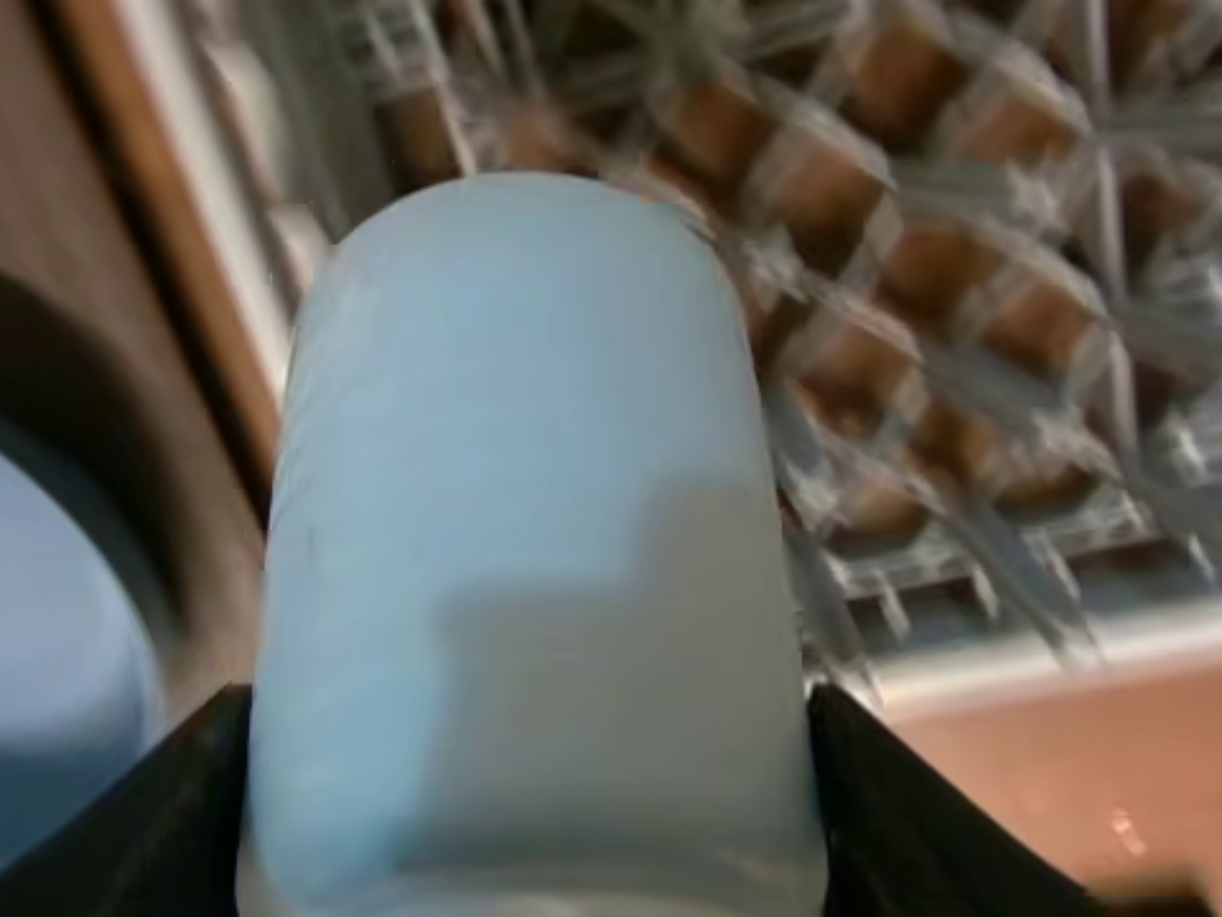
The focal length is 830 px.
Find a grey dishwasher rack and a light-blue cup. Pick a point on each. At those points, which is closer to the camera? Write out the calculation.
Grey dishwasher rack: pixel (966, 334), depth ≈ 24.0 cm
Light-blue cup: pixel (520, 510), depth ≈ 8.0 cm
Compare the depths: 8.0 < 24.0
Closer to the camera: light-blue cup
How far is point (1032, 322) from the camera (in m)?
0.259
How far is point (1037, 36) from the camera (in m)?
0.220
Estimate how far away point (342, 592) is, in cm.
8.1
